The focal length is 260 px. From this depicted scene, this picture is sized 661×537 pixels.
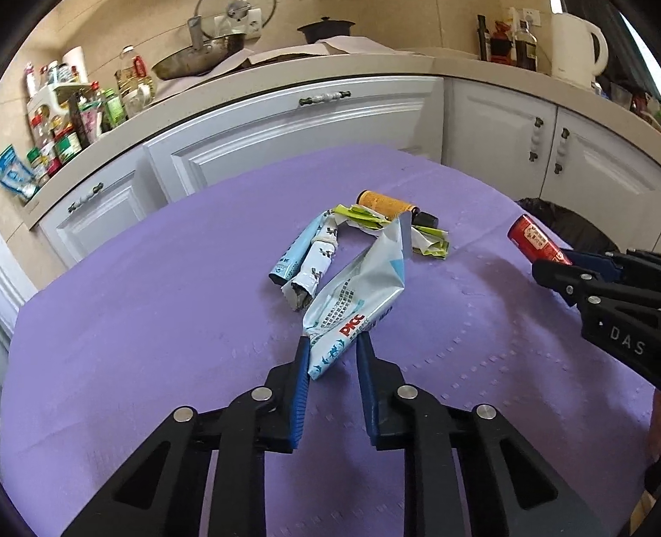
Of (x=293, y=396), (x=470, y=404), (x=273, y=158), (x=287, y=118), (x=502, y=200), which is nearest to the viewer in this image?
(x=293, y=396)

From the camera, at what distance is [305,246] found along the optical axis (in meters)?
0.192

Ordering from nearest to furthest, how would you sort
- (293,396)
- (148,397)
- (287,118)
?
(293,396) < (148,397) < (287,118)

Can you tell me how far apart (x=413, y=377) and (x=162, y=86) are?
0.827 m

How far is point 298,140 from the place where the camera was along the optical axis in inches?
20.99

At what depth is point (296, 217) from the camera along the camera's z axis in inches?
9.72

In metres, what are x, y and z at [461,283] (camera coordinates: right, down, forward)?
(0.089, 0.010, 0.162)

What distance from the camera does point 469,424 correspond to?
6.1 centimetres

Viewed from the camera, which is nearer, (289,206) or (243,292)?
(243,292)

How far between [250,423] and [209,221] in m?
0.259

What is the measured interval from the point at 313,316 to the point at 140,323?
16.2cm

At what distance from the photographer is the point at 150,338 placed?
16.3 centimetres

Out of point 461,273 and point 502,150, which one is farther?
point 502,150

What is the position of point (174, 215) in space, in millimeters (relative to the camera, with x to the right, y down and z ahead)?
(-210, -73, 301)

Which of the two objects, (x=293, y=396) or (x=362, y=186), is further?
(x=362, y=186)

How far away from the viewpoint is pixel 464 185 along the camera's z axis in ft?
0.845

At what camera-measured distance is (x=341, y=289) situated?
131 mm

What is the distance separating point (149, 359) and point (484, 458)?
203mm

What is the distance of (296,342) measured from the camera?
0.489 ft

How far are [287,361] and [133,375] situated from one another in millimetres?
124

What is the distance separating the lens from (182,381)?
0.135 metres

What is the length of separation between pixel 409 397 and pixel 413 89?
735 mm

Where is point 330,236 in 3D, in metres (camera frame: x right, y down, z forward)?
(0.000, -0.025, 0.202)
